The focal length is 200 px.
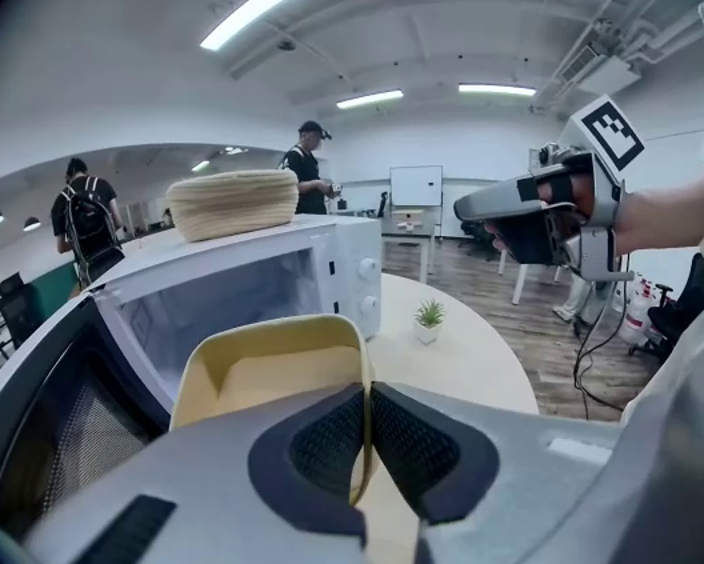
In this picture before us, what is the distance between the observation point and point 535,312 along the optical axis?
5.345 feet

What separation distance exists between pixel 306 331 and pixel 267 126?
4.69 metres

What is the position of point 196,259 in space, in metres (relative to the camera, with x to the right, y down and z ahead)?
(-0.187, -0.027, 0.213)

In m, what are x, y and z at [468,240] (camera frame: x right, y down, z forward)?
(2.838, -1.019, 4.412)

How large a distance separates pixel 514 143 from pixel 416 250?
334.0cm

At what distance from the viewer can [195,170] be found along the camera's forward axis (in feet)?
11.65

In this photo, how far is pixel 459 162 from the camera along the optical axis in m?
3.78

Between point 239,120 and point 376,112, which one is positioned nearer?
point 239,120

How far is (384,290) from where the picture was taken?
684 millimetres

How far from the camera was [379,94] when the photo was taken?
8.961 feet

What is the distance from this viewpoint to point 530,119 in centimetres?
267.3

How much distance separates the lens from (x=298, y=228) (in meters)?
0.29

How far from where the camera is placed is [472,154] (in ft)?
11.73

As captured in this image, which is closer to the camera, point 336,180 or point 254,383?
point 254,383

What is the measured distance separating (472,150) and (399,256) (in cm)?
305.8

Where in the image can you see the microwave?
[243, 291]

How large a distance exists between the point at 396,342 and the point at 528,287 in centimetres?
279.8
